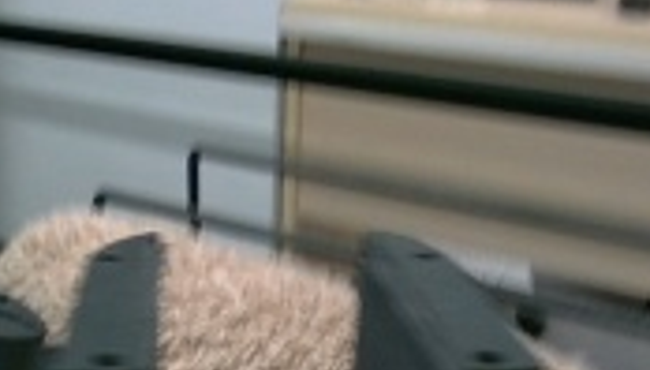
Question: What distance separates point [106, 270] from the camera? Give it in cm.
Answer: I'd say 9.5 centimeters.

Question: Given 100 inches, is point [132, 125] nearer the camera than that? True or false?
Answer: true

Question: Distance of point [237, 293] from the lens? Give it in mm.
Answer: 175 millimeters.

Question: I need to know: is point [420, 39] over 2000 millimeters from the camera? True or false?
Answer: false

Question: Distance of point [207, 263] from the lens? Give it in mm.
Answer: Roughly 184 millimeters.

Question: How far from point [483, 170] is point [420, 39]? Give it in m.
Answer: Estimated: 0.257 meters.

